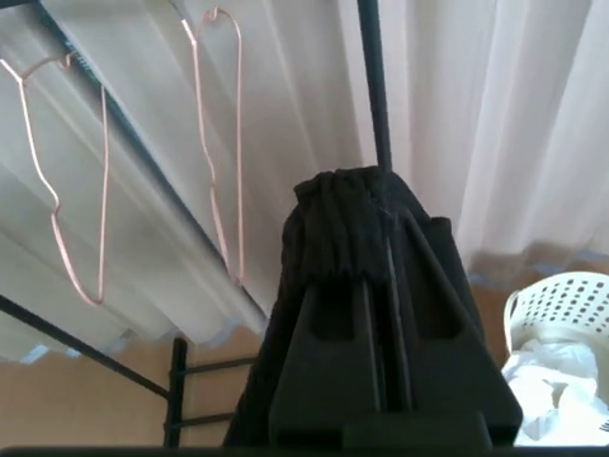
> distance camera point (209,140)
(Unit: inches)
31.4 in
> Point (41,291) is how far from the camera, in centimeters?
119.0 cm
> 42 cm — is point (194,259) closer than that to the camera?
no
